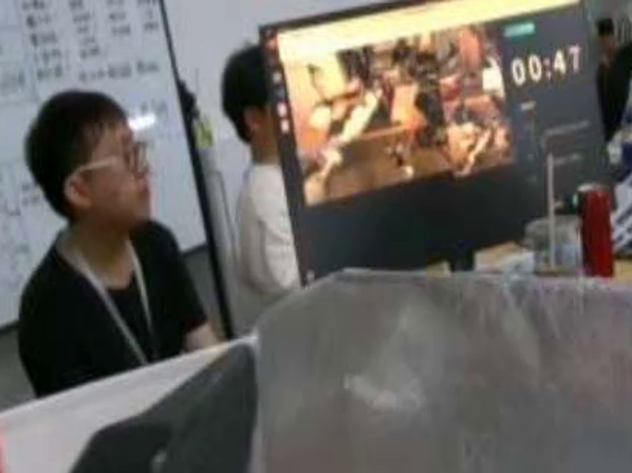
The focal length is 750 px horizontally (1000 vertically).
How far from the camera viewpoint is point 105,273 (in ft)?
5.64

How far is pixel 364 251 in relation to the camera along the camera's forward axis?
52.18 inches

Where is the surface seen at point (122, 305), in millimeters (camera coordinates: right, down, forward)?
(-421, 121, 1741)

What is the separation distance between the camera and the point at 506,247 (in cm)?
135.1

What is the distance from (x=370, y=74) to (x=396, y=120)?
7.6 centimetres

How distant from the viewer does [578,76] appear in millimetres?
1368

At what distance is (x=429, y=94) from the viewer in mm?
1347

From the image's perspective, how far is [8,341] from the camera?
8.360ft

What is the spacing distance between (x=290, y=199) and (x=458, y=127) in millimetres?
318

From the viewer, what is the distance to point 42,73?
2536 mm

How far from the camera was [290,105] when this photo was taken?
1.32 m

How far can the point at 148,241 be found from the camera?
1832 mm

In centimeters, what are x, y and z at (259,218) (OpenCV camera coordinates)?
(-14.4, -3.3, 210.9)

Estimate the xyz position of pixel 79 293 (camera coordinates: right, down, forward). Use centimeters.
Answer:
(-49.4, 9.6, 167.6)
